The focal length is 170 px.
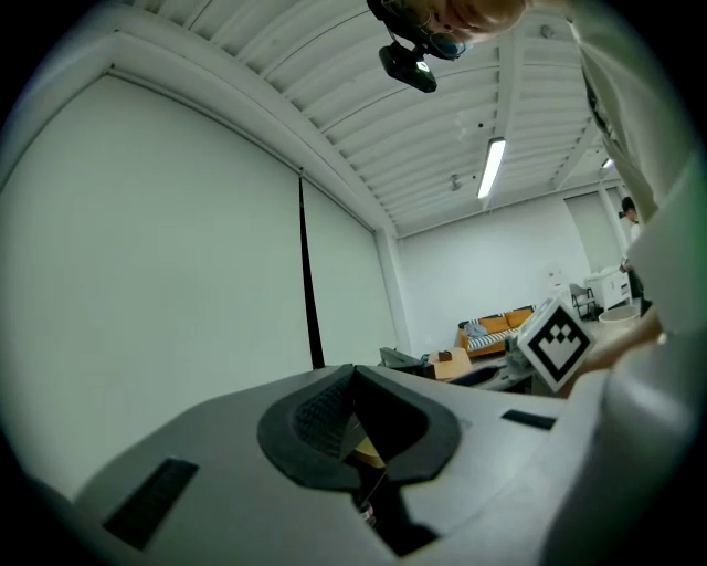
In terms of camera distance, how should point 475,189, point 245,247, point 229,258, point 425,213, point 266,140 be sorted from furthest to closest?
point 425,213
point 475,189
point 266,140
point 245,247
point 229,258

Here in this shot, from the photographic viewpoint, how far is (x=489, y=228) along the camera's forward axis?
118.28 inches

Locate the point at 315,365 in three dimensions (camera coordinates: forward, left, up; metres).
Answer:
(1.120, 0.277, -0.598)

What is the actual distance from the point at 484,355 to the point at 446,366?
157.7 cm

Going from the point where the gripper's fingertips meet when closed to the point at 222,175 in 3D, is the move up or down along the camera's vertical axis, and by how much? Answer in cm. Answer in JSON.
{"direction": "up", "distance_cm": 69.8}

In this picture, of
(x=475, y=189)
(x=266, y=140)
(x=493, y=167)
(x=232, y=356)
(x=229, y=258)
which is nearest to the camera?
(x=232, y=356)

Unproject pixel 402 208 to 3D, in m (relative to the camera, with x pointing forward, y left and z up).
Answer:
(3.020, -0.951, 1.450)

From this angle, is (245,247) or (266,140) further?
(266,140)

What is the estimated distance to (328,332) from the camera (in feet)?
4.14

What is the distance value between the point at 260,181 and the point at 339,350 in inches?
56.69

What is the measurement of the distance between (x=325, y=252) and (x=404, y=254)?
2.77 meters

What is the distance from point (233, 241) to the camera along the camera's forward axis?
774mm

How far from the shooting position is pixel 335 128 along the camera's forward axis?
4.363ft

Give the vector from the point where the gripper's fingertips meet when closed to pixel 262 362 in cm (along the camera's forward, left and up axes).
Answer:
(65.3, 48.6, -36.2)

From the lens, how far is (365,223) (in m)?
2.71

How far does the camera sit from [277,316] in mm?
932

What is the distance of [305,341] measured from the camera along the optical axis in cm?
107.1

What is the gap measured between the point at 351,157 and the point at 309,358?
7.074ft

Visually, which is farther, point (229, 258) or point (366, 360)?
point (366, 360)

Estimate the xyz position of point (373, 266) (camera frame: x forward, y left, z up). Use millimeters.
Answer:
(2579, -315, 248)

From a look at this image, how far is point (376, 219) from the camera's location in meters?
2.66

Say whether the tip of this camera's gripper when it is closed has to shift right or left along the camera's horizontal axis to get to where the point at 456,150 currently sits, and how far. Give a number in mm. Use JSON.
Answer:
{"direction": "right", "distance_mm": 1382}

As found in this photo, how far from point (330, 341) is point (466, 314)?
320.1cm

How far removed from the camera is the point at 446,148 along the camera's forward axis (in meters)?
1.67

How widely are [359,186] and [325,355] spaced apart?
2.11 meters

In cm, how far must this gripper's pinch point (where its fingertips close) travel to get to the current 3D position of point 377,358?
198.4
